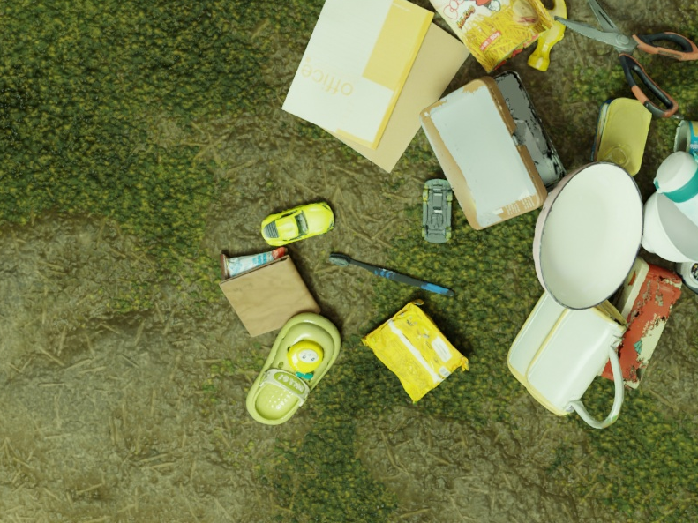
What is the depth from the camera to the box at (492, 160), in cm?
105.4
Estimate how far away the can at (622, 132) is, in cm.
108.5
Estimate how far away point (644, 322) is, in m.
1.080
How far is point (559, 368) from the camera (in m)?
1.052
